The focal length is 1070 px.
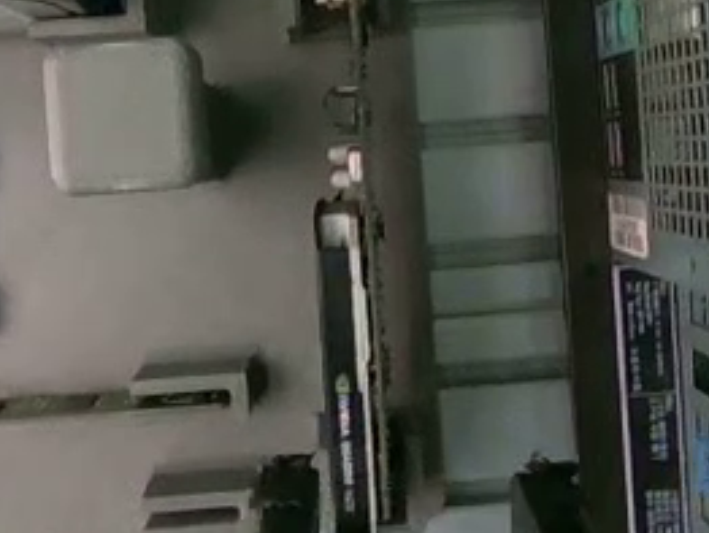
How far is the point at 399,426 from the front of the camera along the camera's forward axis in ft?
1.029

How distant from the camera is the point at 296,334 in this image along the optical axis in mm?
345

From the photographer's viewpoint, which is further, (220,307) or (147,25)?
(220,307)

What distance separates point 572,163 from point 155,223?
0.133 meters

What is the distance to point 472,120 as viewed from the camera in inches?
13.53

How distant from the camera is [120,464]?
0.346 m

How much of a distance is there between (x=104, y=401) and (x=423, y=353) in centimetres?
10.2

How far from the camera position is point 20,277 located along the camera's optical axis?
1.117 feet

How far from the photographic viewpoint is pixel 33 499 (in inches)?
13.68

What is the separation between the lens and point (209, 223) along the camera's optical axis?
0.340 meters

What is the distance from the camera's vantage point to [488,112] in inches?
13.52

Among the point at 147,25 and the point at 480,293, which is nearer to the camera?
the point at 147,25

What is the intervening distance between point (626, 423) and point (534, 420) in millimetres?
30

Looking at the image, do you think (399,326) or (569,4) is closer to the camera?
(569,4)

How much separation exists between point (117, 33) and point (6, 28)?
39 mm

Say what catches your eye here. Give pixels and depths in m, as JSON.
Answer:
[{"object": "gpu", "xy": [350, 401], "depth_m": 0.275}]

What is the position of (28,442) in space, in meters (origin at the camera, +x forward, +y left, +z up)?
(0.345, 0.104, -0.056)

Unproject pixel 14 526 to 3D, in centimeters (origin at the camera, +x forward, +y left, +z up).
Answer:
(34.9, 10.9, -8.3)
